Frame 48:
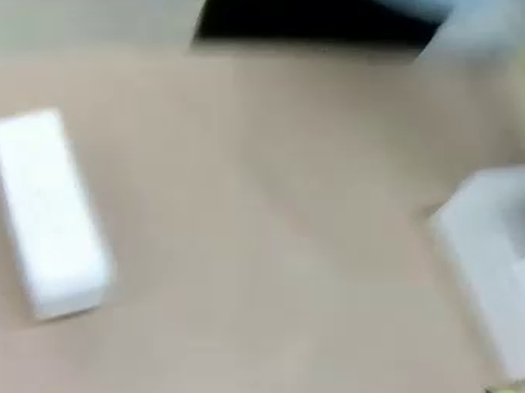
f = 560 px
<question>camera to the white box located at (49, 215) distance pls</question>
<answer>34.1 cm</answer>
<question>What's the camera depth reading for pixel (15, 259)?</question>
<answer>38.7 cm</answer>
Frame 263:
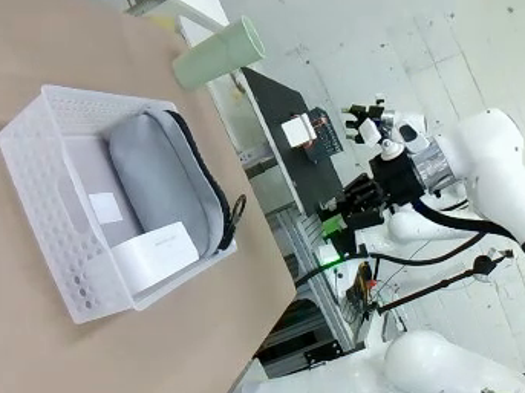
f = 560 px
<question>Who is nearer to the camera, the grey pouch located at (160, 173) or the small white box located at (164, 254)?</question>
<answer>The small white box</answer>
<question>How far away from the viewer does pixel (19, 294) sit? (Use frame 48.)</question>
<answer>37.6 cm</answer>
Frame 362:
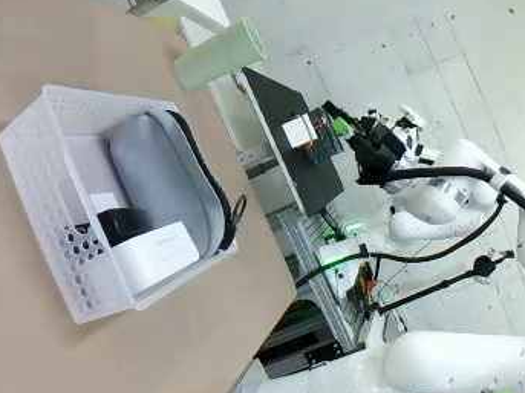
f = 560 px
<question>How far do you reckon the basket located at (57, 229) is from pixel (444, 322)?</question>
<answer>327.7 cm</answer>
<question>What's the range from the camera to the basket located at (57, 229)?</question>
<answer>46.8 cm</answer>
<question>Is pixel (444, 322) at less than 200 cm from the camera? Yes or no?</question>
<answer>No</answer>
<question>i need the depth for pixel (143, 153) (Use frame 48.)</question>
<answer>47.4 cm</answer>
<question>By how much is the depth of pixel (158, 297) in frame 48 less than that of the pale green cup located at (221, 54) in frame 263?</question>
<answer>57.6 cm</answer>
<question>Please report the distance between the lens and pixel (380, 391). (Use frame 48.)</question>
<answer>44.9 cm</answer>
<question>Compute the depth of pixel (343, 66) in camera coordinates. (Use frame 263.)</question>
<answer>340.9 cm</answer>
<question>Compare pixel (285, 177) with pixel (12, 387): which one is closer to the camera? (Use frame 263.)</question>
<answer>Pixel (12, 387)</answer>
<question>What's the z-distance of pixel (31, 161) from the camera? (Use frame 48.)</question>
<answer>35.3 cm</answer>
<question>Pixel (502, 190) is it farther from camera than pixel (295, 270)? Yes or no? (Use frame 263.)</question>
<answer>No</answer>
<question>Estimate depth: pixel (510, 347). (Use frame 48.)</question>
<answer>50.0 cm</answer>
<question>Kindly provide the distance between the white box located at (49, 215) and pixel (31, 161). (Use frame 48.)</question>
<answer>4.2 cm</answer>
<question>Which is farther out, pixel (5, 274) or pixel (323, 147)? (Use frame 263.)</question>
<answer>Pixel (323, 147)</answer>
